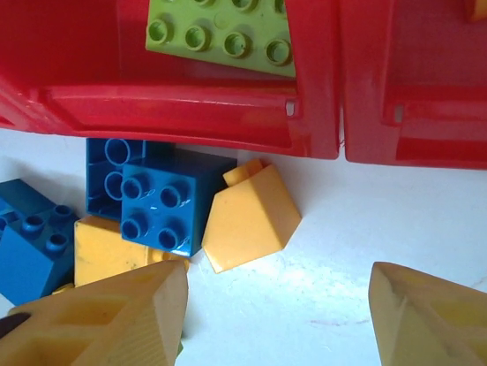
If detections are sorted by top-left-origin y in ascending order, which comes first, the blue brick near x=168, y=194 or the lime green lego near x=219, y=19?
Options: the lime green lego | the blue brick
the lime green lego
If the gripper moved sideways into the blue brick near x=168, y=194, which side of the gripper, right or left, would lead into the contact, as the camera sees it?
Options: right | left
left
